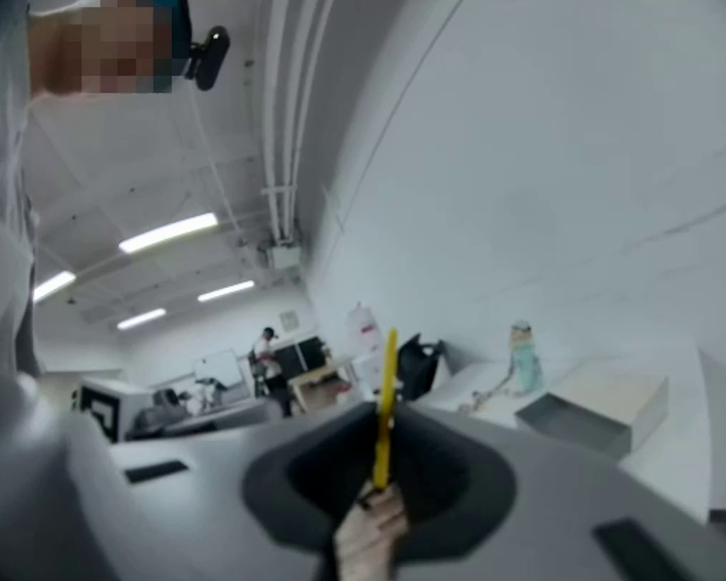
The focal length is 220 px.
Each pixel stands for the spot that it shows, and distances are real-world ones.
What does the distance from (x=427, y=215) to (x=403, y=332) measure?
2.989 feet

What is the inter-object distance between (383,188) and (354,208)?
0.516 metres

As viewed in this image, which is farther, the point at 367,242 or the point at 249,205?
the point at 249,205

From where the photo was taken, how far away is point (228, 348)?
16.066ft

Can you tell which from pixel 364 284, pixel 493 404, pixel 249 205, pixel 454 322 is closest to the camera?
pixel 493 404

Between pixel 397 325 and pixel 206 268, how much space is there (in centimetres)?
474.6

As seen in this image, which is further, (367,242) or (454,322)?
(367,242)

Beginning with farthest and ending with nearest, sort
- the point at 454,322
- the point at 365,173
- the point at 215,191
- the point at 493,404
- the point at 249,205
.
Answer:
the point at 249,205 → the point at 215,191 → the point at 365,173 → the point at 454,322 → the point at 493,404

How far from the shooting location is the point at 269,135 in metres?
1.430

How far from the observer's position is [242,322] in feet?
16.968

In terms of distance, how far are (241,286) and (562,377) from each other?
552.6 centimetres

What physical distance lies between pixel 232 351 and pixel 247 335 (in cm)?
52.9

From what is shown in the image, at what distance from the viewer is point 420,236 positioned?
3.706 feet

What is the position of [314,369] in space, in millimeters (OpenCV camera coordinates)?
(-725, 1160, 3021)

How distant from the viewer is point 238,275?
479.5cm

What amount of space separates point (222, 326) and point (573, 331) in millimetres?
6308

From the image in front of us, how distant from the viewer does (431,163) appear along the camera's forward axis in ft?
2.929

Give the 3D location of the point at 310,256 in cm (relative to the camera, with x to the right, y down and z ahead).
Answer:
(-100.2, -63.5, 400.3)

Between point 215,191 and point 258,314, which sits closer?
point 215,191

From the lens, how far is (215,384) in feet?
12.614

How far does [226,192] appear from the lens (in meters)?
2.744

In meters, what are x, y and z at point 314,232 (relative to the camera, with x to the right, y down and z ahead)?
(-0.757, -0.895, 3.251)

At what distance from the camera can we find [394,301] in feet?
5.243
